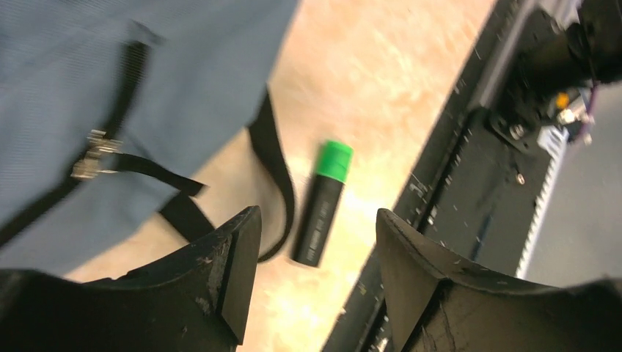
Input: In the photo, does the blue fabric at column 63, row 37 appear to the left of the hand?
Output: Yes
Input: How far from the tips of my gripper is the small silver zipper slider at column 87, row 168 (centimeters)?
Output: 11.9 cm
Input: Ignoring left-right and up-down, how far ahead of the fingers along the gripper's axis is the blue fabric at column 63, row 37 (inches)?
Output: 2.4 in
